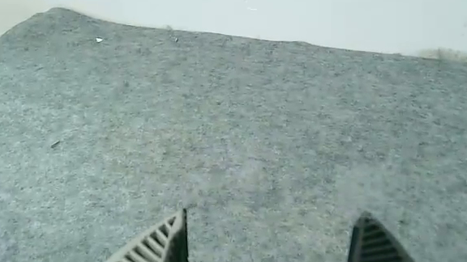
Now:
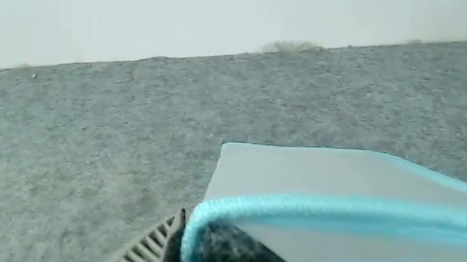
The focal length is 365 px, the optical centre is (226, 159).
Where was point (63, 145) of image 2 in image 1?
[197, 115]
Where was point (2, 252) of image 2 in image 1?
[132, 208]
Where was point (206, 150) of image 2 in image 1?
[340, 153]
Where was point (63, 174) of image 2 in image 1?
[194, 145]
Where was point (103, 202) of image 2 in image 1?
[229, 183]
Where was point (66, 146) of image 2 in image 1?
[199, 117]
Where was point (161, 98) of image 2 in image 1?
[298, 86]
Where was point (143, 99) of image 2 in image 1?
[280, 84]
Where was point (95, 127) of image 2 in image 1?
[228, 103]
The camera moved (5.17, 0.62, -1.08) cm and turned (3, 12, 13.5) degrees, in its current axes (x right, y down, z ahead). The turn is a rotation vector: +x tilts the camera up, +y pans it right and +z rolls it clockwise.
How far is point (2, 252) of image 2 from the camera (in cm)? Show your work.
In image 1: (132, 208)
Lens distortion: small
With the camera's turn undone = (132, 208) rotated by (-3, -12, -13.5) degrees = (62, 264)
Parallax in x = 62 − 2 = 60 px
Pixels from centre = 62 − 226 = -164 px
Depth = (focal length × move right − pixels from centre × move ahead) / parallax = (365 × 5.17 − (-164) × (-1.08)) / 60 = (1887.05 − 177.12) / 60 = 1709.93 / 60 = 28.5 cm
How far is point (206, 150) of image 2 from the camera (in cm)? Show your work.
In image 1: (340, 153)
Lens distortion: small
With the camera's turn undone = (340, 153) rotated by (-3, -12, -13.5) degrees = (259, 155)
Parallax in x = 259 − 206 = 53 px
Pixels from centre = 259 − 226 = 33 px
Depth = (focal length × move right − pixels from centre × move ahead) / parallax = (365 × 5.17 − 33 × (-1.08)) / 53 = (1887.05 − (-35.64)) / 53 = 1922.69 / 53 = 36.3 cm
